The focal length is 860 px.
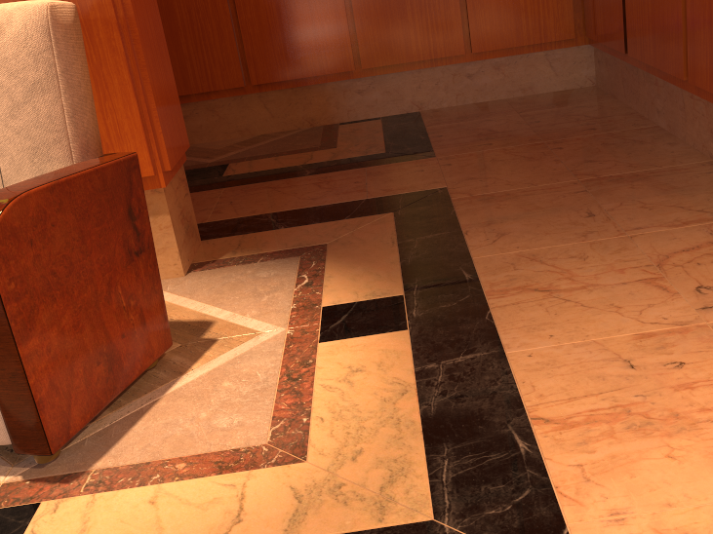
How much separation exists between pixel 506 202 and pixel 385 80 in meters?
1.95

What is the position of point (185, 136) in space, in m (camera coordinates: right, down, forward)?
(-0.61, -0.47, 3.12)

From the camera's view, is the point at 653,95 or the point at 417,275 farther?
the point at 653,95

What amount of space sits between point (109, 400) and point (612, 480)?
1.19 meters

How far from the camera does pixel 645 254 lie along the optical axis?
2.54m

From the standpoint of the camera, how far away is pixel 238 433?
197 cm

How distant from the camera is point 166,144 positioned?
2.84 m

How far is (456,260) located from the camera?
273 cm

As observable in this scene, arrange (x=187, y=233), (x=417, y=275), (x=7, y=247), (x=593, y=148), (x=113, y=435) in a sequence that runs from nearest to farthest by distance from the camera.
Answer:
(x=7, y=247)
(x=113, y=435)
(x=417, y=275)
(x=187, y=233)
(x=593, y=148)

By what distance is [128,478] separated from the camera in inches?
73.8

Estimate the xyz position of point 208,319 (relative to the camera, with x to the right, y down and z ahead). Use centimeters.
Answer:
(-44, 15, 261)

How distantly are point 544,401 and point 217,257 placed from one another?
1.57 metres

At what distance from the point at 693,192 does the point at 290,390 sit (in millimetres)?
1689

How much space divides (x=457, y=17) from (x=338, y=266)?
243 centimetres

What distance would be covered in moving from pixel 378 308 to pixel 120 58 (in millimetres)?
1113

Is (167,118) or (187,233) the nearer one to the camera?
(167,118)

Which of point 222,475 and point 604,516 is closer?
point 604,516

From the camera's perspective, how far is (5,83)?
2128mm

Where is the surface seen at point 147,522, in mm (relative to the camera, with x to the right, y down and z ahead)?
(-402, 495, 1717)

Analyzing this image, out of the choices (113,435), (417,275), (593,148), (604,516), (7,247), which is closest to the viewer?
(604,516)

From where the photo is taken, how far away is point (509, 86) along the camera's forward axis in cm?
493

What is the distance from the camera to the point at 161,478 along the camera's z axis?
1852mm

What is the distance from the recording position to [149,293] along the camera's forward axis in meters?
2.27
